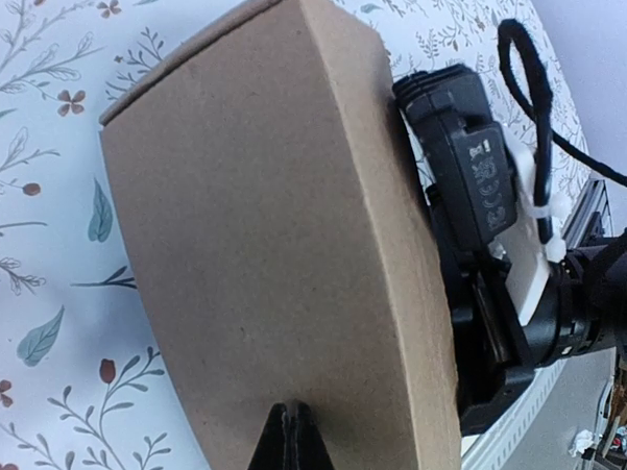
### Which ways, and how much each, should the gripper shift so its fingertips land on the cardboard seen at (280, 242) in m? Answer in JSON. Use signs: + is right and up and forward.
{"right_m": -0.003, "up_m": 0.050, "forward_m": 0.013}

